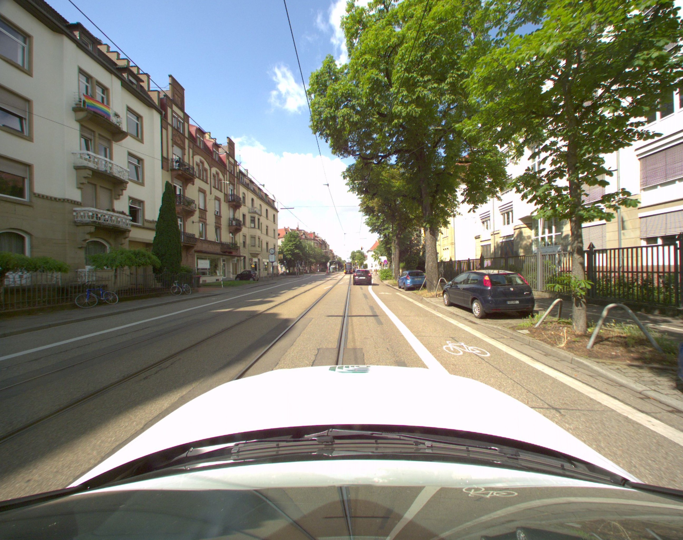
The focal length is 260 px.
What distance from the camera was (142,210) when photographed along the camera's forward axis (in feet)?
70.4

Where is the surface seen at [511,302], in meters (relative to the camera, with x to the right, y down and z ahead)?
(4.85, 0.99, 7.50)

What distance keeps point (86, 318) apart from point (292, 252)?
68513 millimetres

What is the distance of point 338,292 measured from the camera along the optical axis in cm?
1724

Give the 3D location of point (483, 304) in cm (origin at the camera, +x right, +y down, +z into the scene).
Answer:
(420, 109, 780)

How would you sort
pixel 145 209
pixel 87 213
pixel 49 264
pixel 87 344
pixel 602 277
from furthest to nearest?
1. pixel 145 209
2. pixel 87 213
3. pixel 49 264
4. pixel 602 277
5. pixel 87 344

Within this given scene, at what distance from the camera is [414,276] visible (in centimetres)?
1812

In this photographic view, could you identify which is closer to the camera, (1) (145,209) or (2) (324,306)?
(2) (324,306)

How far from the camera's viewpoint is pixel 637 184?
1305 centimetres

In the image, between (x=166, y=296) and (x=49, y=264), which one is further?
(x=166, y=296)

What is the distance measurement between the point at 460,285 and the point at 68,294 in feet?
59.1

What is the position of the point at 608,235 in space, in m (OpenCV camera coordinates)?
(14.87, -1.85, 14.48)

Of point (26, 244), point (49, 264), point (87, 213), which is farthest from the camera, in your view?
point (87, 213)

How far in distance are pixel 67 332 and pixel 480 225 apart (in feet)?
106

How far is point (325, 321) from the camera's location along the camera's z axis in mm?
7369

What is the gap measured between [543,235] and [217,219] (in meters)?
35.1

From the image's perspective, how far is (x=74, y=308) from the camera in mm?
10341

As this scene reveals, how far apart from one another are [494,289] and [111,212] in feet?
73.7

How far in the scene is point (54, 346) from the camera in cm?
550

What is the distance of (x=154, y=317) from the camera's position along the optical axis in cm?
881

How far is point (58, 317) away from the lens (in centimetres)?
879

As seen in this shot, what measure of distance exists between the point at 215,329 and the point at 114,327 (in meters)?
3.28

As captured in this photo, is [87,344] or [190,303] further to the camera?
[190,303]
